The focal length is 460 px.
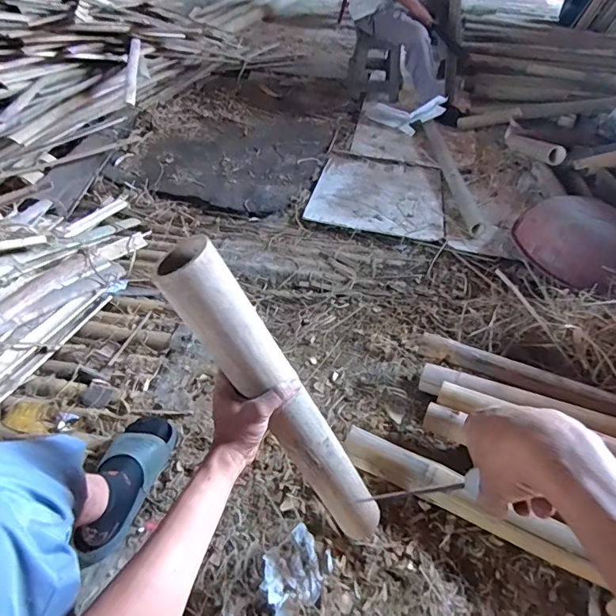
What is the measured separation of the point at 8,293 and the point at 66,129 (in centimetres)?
97.3

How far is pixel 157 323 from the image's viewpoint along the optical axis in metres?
1.274

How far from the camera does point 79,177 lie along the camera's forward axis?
5.736ft

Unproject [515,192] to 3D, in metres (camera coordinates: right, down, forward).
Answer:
(0.858, -0.475, 1.883)

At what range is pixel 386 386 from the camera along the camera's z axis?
3.586 feet

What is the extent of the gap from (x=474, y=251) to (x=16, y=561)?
4.909 feet

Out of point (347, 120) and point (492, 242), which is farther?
point (347, 120)

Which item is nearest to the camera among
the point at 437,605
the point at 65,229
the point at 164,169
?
the point at 437,605

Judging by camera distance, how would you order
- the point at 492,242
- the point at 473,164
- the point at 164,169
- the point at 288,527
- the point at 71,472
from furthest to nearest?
1. the point at 473,164
2. the point at 164,169
3. the point at 492,242
4. the point at 288,527
5. the point at 71,472

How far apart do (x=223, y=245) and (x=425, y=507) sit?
1.019 metres

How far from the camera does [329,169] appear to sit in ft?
6.391

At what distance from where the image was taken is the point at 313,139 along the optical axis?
2154 millimetres

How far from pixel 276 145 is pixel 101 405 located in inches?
55.57

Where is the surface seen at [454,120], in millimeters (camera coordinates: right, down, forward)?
(767, -983, 2396)

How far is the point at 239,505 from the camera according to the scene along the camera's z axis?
911 millimetres

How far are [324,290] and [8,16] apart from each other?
61.26 inches

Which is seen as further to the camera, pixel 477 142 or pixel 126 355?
pixel 477 142

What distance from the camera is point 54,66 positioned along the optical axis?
191.6cm

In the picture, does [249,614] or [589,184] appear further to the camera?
[589,184]

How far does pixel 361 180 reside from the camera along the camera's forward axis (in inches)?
74.82

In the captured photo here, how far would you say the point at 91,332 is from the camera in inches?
49.26

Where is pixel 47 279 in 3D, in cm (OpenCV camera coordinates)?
(-71.4, -7.9, 124.9)

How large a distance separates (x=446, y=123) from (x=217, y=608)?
236.1cm
